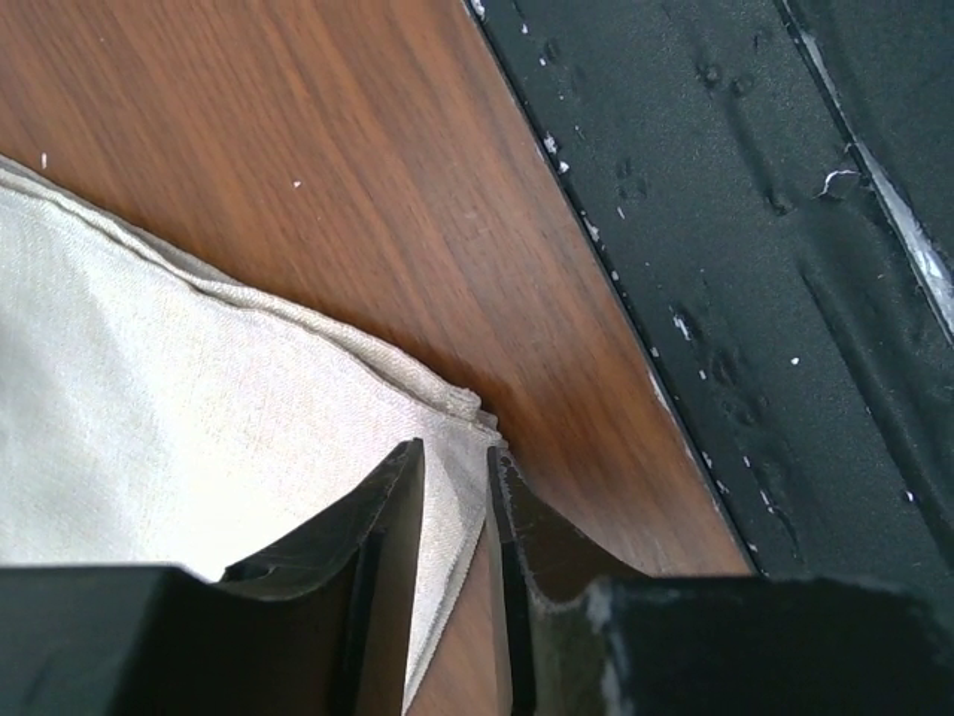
> How far does the hand have to reach forward to get level with the cloth at (187, 413)?
Around 4.2 centimetres
> What's the sideways correction so the jaws line up with the cloth at (187, 413)?
Left 9.7 centimetres
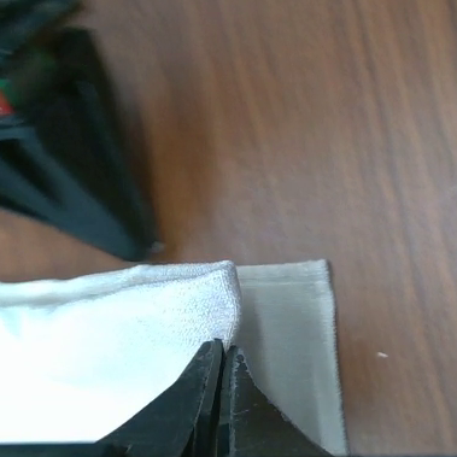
> How far does the hand have to reach forward to get level with the cloth at (39, 359)?
Around 3.7 centimetres
> What's the sideways correction so the jaws line up with the cloth at (39, 359)?
Left 9.1 centimetres
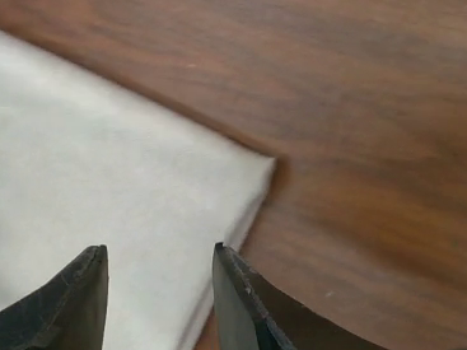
> How far does the hand have to reach forward to get level with the cloth at (29, 162)?
Around 12.0 centimetres
> What's the sideways correction so the jaws line up with the cloth at (29, 162)?
Left 7.6 centimetres
